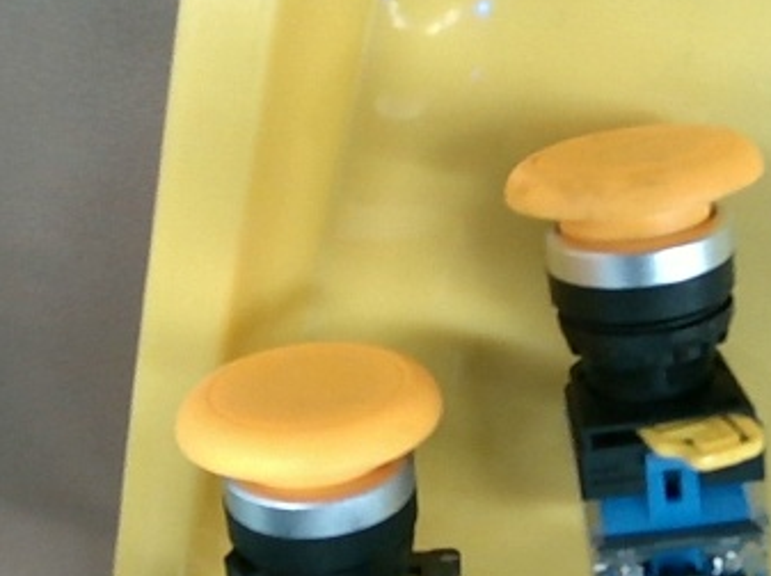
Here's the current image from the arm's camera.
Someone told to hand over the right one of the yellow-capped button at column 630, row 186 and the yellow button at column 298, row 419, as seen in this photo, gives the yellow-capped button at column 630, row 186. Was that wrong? no
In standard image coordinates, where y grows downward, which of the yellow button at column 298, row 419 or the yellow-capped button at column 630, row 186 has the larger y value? the yellow button
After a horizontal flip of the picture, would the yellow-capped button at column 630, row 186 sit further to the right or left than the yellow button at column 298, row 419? left
